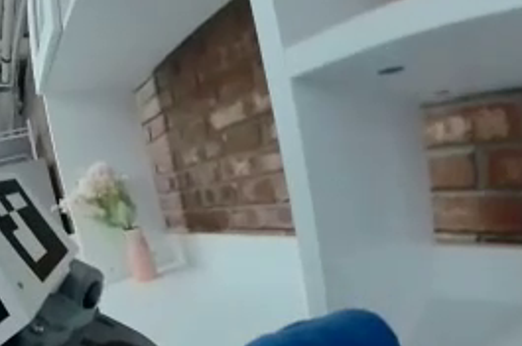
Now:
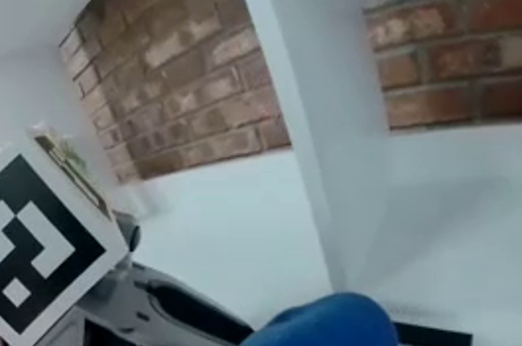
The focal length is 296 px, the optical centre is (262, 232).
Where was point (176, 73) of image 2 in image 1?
[235, 139]
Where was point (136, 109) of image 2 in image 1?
[195, 164]
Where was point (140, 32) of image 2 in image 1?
[209, 93]
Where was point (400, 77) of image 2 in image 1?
[455, 179]
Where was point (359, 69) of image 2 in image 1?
[405, 170]
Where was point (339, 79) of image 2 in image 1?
[375, 191]
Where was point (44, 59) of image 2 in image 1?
[118, 101]
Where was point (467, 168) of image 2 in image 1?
[512, 290]
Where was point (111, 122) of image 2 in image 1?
[170, 170]
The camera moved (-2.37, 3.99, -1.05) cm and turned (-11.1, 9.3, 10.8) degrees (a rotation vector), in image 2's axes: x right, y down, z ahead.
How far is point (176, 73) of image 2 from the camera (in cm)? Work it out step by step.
Match in image 1: (235, 139)
Lens distortion: too large to triangulate
Estimated depth ≈ 57.5 cm
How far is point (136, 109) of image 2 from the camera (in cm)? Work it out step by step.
Match in image 1: (195, 164)
Lens distortion: too large to triangulate
Estimated depth ≈ 69.6 cm
